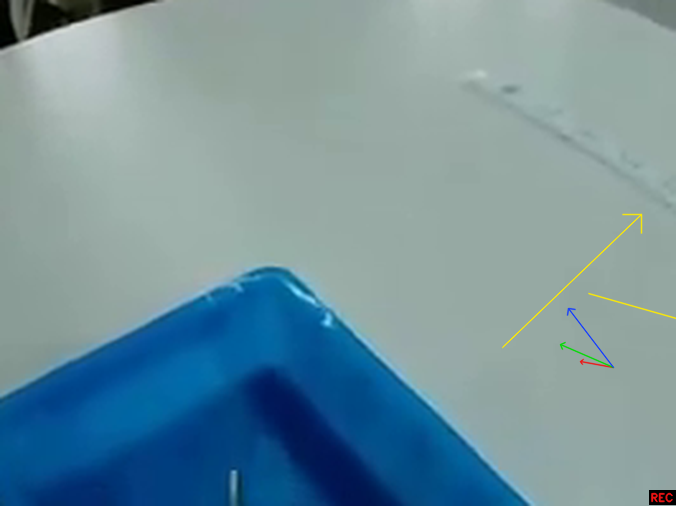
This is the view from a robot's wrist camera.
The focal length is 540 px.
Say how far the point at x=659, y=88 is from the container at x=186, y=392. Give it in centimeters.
approx. 57.8 cm
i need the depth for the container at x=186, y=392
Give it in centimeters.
approx. 19.0 cm
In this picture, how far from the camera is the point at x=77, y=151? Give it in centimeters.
approx. 35.4 cm
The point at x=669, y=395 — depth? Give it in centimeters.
approx. 21.9 cm
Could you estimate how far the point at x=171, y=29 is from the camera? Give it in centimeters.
approx. 56.0 cm
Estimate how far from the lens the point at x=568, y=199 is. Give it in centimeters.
approx. 33.0 cm
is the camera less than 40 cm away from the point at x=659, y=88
no
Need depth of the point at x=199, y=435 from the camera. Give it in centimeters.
approx. 19.4 cm
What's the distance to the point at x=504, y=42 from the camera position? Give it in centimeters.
approx. 55.2 cm
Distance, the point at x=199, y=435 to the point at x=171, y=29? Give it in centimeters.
approx. 51.1 cm
